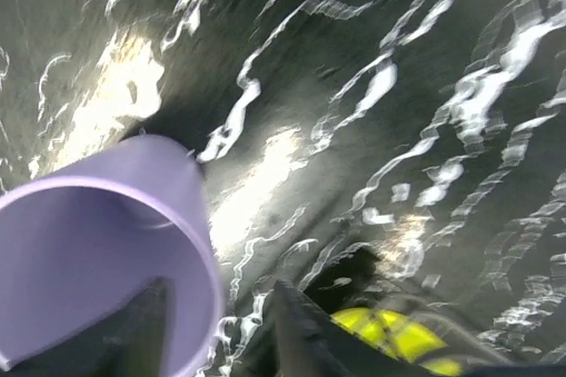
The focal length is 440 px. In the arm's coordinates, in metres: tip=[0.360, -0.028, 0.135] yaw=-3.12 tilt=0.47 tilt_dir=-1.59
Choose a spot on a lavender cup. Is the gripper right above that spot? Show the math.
Lavender cup: pixel (82, 258)
Spot straight below the gripper: (222, 284)
Offset right in the image ≈ -0.067 m
Offset up in the image ≈ -0.020 m (measured parallel to the ground, though from here the point appears above the landing spot)
Image right, in the arm's axes = (cos(yaw), sin(yaw)) = (cos(-3.12), sin(-3.12)) = (-1.000, -0.022)
Image up, in the arm's axes = (-sin(yaw), cos(yaw)) = (0.022, -1.000)
Move = offset right · image right + offset up · image up = -0.067 · (-1.000, -0.022) + (-0.020) · (0.022, -1.000) = (0.067, 0.021) m
New position = tip + move = (0.360, -0.028) + (0.067, 0.021) = (0.427, -0.007) m
Distance to move = √(0.067² + 0.021²) = 0.070 m
Lined up (within 0.02 m)? 0.070 ≥ 0.02, so no
